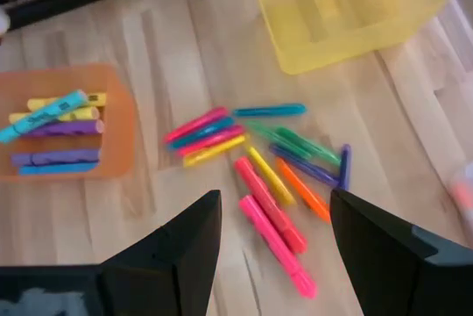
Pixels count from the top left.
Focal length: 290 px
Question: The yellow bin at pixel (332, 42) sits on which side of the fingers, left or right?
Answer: right

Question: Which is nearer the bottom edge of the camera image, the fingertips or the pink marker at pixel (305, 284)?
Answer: The pink marker at pixel (305, 284).

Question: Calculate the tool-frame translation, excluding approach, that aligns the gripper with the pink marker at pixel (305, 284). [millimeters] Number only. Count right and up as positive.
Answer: 42, -169

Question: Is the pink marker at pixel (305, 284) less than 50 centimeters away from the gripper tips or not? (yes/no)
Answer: Yes.

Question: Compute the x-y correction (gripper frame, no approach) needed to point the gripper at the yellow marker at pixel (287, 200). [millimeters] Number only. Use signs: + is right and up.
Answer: 27, -102

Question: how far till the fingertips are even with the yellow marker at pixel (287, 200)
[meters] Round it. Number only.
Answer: 0.18

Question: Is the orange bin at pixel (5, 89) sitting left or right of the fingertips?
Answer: left

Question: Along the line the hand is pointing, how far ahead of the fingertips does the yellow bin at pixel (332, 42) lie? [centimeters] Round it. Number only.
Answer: 23

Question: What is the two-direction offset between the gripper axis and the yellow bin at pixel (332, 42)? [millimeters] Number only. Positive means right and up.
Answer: 74, 62

